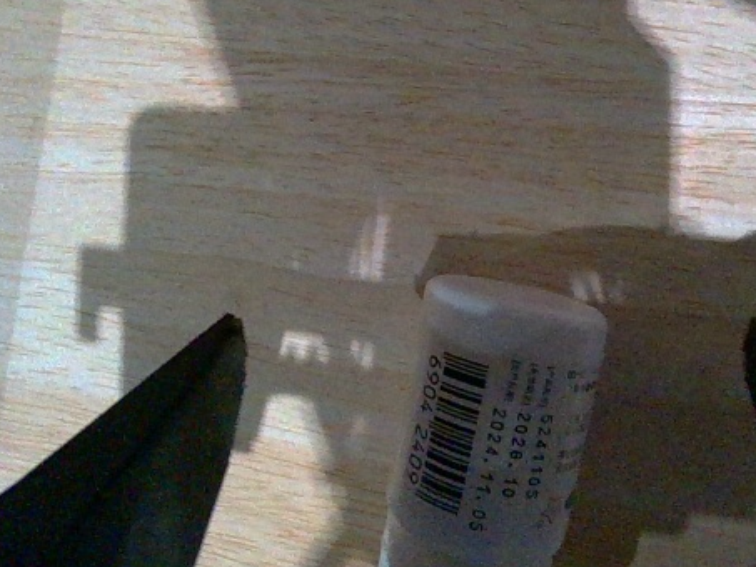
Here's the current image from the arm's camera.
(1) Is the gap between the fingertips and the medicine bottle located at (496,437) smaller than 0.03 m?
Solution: yes
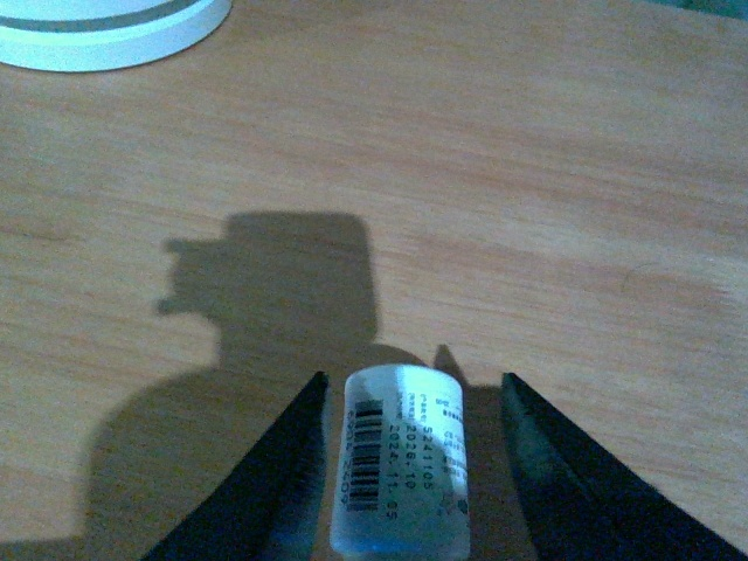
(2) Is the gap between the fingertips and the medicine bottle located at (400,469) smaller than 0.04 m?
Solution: yes
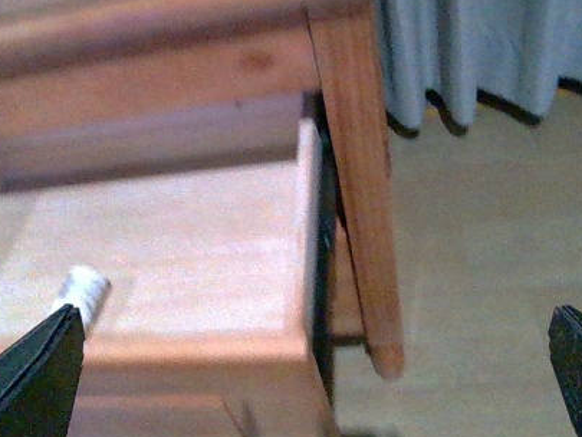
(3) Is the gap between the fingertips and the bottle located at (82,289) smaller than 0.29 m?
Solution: no
